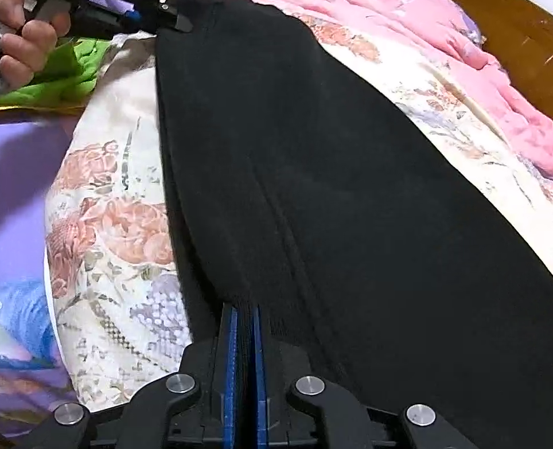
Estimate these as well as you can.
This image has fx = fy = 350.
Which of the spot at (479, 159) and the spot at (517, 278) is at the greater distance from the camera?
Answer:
The spot at (479, 159).
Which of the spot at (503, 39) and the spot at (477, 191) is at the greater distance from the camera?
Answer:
The spot at (503, 39).
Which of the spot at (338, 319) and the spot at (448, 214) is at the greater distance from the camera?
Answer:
The spot at (448, 214).
